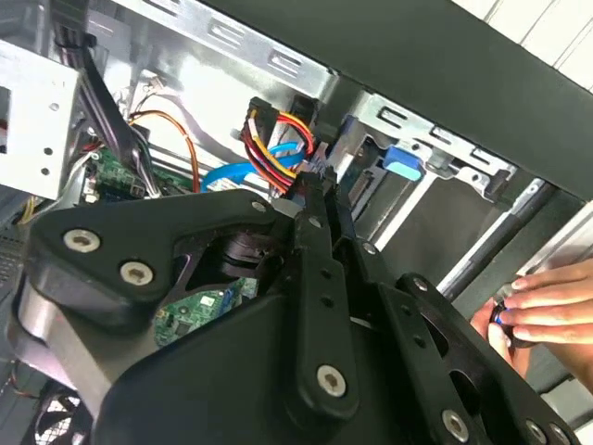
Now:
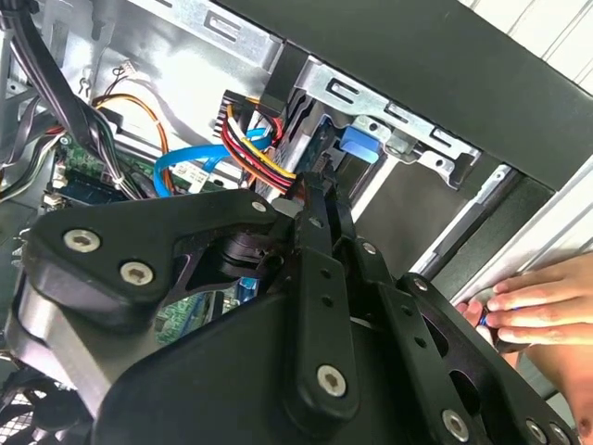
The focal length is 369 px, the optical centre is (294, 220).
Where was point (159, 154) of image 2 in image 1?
[190, 167]
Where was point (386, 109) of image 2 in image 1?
[431, 132]
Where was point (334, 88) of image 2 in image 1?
[383, 115]
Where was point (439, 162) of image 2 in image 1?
[475, 177]
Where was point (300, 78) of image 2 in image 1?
[353, 106]
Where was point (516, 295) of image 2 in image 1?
[533, 294]
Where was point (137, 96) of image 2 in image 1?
[166, 112]
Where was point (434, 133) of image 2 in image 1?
[474, 153]
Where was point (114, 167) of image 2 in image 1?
[151, 183]
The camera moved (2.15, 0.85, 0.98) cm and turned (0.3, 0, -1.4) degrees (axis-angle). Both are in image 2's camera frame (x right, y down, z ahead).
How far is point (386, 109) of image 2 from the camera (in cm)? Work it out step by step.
In image 1: (431, 132)
Lens distortion: small
Corrected for the turn = (431, 132) rotated by (-0.3, 0, 1.4) degrees = (433, 137)
Shift in x = 433 - 386 = 47 px
Pixels from centre = 433 - 294 = 139 px
Depth = (focal length * move right - pixels from centre * move ahead) / shift = (369 * 2.15 - 139 * 0.98) / 47 = (793.35 - 136.22) / 47 = 657.13 / 47 = 14.0 cm
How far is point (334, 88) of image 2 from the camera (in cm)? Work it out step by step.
In image 1: (383, 115)
Lens distortion: small
Corrected for the turn = (383, 115) rotated by (-0.3, 0, 1.4) degrees = (385, 119)
Shift in x = 385 - 334 = 51 px
Pixels from centre = 385 - 294 = 91 px
Depth = (focal length * move right - pixels from centre * move ahead) / shift = (369 * 2.15 - 91 * 0.98) / 51 = (793.35 - 89.18) / 51 = 704.17 / 51 = 13.8 cm
